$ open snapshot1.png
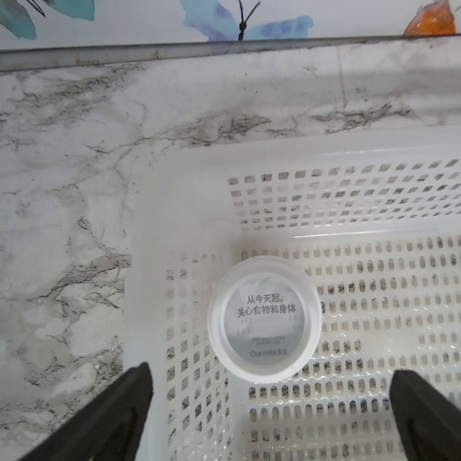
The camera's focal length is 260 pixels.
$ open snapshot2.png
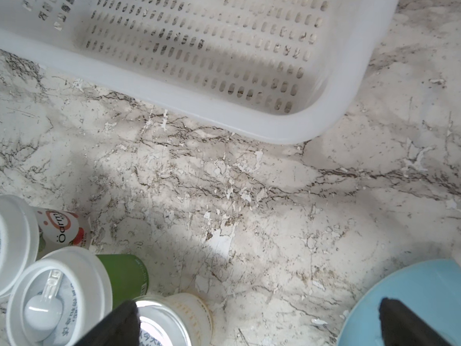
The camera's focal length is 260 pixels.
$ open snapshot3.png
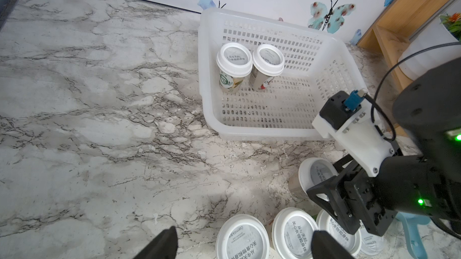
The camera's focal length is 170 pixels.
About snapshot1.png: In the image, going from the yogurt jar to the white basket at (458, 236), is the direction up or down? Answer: Up
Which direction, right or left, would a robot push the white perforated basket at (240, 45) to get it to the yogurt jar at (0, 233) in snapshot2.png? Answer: Left
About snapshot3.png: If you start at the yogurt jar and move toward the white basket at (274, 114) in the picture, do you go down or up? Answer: Down
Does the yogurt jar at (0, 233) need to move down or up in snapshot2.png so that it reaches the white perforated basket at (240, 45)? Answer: Up
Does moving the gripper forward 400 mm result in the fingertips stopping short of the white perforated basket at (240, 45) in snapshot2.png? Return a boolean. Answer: False
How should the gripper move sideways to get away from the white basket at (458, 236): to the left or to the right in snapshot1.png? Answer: Left
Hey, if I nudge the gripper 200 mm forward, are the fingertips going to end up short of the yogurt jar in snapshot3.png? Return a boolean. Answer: True
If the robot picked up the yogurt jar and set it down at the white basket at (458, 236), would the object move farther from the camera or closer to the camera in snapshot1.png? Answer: Farther
